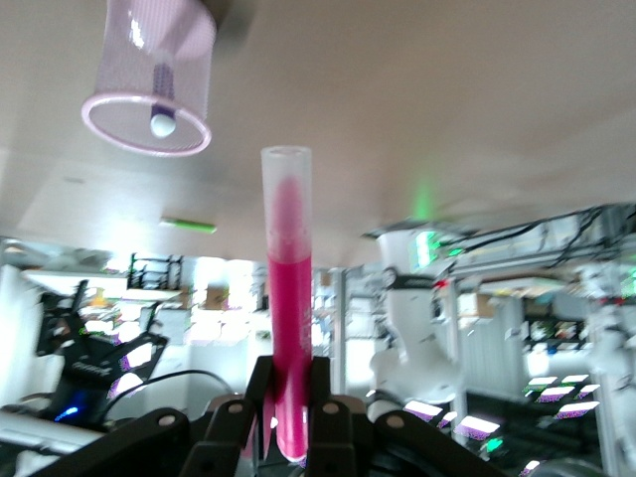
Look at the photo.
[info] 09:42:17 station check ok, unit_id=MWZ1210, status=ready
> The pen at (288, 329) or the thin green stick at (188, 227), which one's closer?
The pen, I think.
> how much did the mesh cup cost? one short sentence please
i can't tell its price from the photo.
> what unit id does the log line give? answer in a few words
MWZ1210
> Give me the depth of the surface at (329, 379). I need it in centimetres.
It's 14.2 centimeters away.
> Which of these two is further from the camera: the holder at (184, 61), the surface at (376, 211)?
It's the surface at (376, 211).
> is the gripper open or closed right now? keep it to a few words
closed on an object
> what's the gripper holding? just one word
marker
